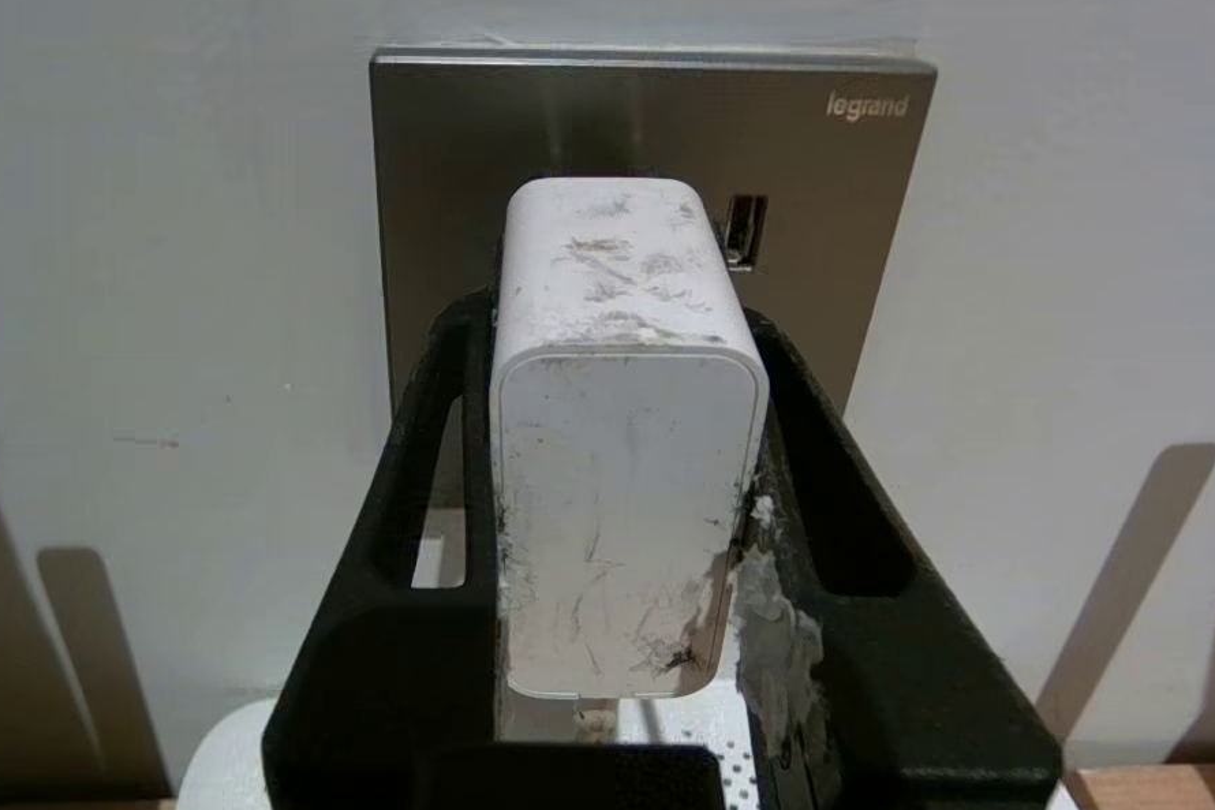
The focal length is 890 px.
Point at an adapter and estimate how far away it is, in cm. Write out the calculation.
Pixel: (623, 448)
Edges: (490, 439), (762, 439)
Size in the image = 762 − 490 = 272 px
Actual size ≈ 3.0 cm
Distance = focal length × actual size ÷ size in the image = 890 × 3.0 ÷ 272 = 9.8 cm
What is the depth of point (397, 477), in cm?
9.2
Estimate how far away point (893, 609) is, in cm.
7.8
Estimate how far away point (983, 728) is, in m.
0.07
